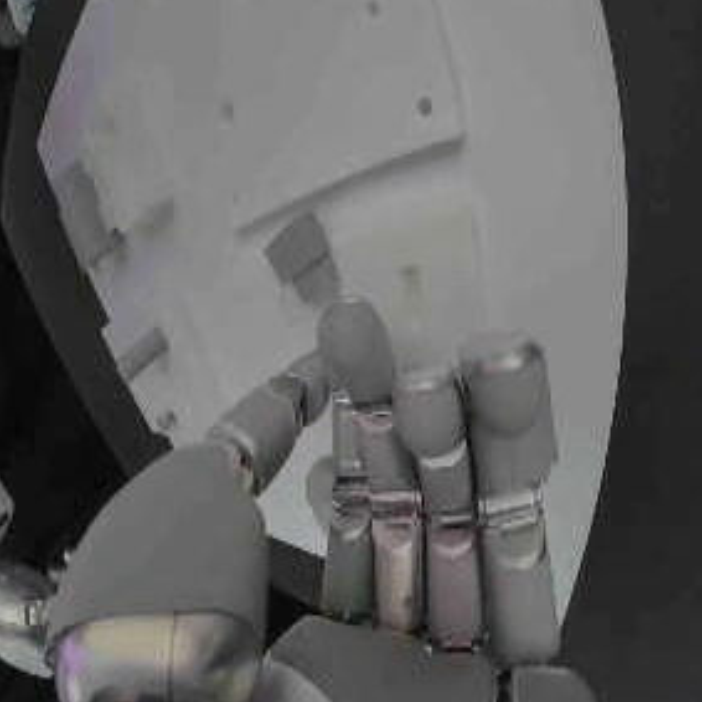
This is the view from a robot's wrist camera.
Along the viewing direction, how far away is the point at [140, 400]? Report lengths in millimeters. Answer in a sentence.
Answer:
Measured from the camera, the point at [140, 400] is 285 mm away.
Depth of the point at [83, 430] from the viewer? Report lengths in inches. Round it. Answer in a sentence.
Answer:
The estimated depth of the point at [83, 430] from the camera is 36 in.
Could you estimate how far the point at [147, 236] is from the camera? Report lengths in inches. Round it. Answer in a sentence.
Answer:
The depth of the point at [147, 236] is 8 in.
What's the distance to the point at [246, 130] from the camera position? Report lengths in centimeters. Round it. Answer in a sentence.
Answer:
The point at [246, 130] has a depth from the camera of 13 cm.
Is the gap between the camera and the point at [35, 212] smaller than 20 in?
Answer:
yes
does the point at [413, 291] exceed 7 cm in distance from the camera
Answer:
yes
